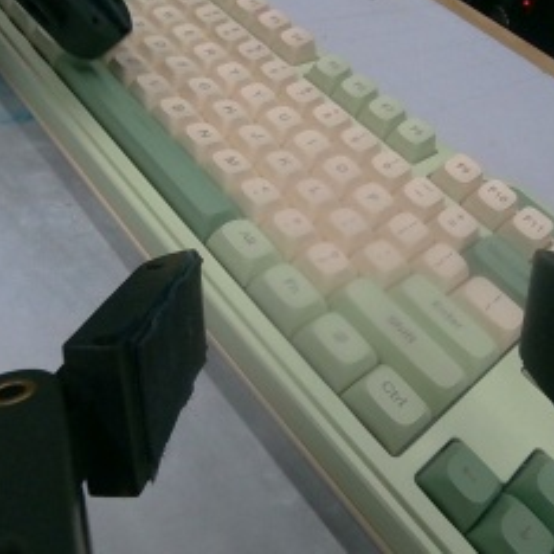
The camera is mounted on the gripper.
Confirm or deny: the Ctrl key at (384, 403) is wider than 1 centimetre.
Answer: yes
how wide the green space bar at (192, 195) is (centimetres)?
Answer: about 1.7 centimetres
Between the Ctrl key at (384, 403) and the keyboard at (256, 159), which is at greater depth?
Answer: the keyboard
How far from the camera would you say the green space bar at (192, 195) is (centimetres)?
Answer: about 18.3 centimetres
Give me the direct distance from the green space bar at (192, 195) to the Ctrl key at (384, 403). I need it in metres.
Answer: about 0.098 metres
